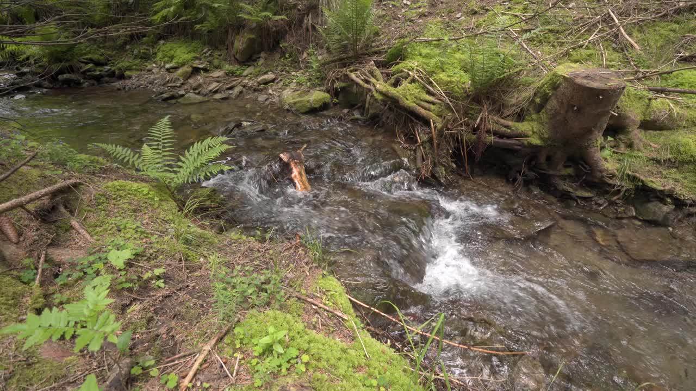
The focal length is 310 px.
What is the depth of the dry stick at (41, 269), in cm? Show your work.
Opposite edges: (44, 249), (36, 286)
Real span ≈ 24.7 cm
Span in the image = √((44 − 36)² + (286 − 249)²) = 38 px
Depth = focal length × real span ÷ span in the image = 310 × 24.7 ÷ 38 = 201.5 cm
